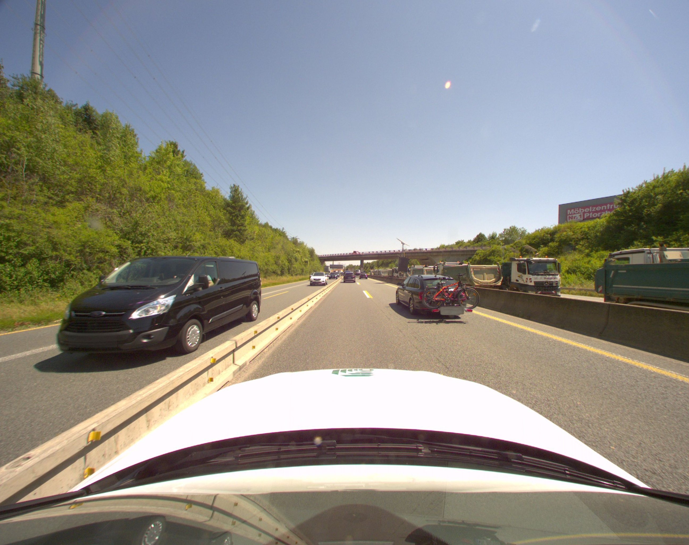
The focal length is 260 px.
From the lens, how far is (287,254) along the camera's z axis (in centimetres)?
5645

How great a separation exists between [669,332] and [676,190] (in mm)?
42712

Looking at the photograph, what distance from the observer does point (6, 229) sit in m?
9.05

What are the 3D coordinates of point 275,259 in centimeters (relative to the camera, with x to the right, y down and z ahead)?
(-1308, -208, 4556)

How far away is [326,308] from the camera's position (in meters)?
11.1

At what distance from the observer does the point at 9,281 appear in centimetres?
956

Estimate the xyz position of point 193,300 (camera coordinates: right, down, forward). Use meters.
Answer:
(-3.32, 0.61, 5.50)

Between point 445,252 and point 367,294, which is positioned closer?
point 367,294

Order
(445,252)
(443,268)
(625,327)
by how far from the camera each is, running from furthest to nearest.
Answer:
(445,252)
(443,268)
(625,327)

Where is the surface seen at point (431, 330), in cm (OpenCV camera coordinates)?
(215, 153, 676)

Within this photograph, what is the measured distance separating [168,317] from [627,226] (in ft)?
168

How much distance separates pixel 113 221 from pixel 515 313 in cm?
2167

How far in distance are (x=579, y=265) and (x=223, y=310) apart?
41.7 metres

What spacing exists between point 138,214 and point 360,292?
615 inches

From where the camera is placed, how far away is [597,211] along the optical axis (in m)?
78.3

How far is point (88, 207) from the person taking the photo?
15203 millimetres

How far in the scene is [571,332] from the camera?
21.0 ft

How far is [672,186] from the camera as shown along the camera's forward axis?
30621mm

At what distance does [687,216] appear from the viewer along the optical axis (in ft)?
89.3

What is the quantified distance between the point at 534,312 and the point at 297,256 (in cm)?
6269

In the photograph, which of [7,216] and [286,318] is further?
[7,216]

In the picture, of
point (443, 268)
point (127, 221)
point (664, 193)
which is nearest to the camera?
point (127, 221)

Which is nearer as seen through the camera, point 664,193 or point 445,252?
point 664,193
